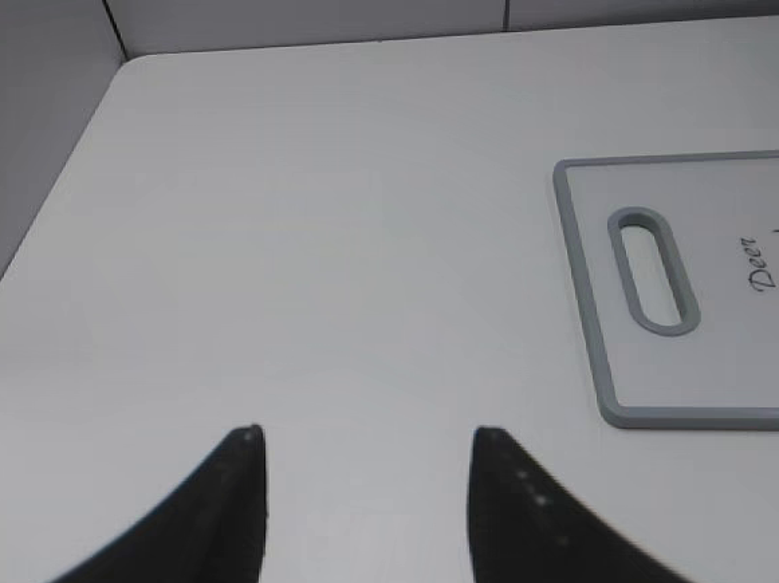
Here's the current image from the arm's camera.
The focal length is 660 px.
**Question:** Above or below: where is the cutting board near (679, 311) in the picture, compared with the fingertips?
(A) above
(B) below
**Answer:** A

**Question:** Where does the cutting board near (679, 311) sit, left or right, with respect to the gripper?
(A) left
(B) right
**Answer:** B

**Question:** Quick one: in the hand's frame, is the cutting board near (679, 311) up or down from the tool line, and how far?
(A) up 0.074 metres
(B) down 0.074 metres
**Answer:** B

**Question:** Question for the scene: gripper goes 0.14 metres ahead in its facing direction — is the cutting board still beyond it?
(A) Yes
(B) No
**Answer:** A

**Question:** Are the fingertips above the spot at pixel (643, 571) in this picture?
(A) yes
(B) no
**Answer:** A

